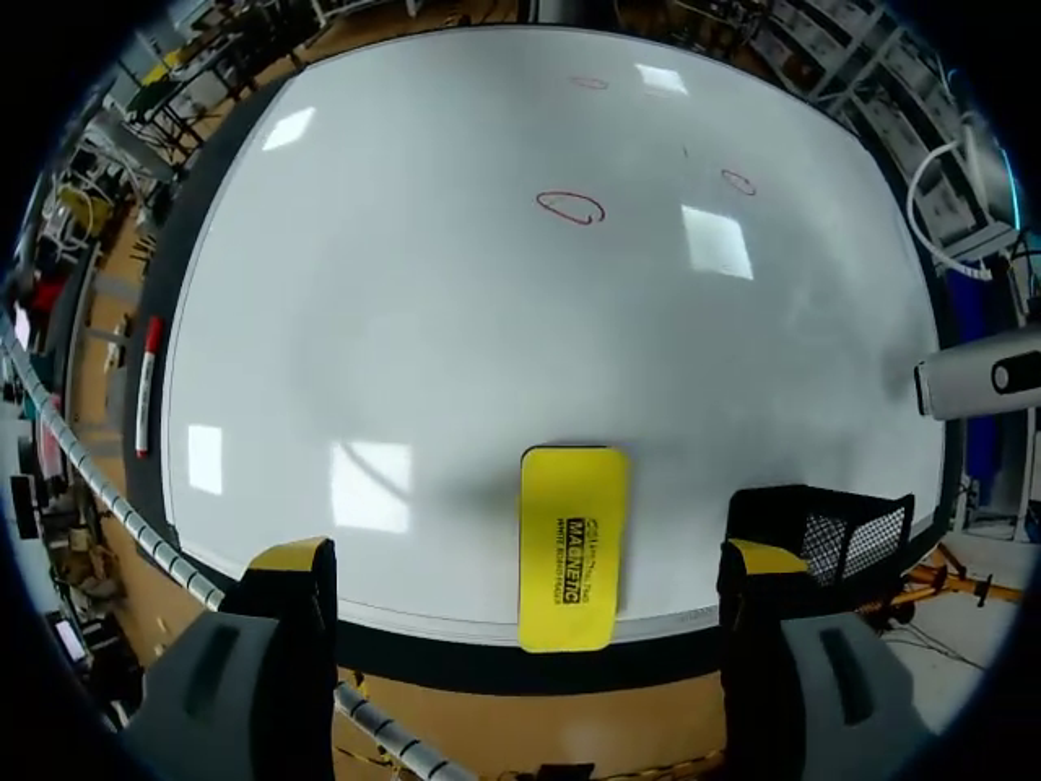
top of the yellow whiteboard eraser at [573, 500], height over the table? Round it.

1 inch

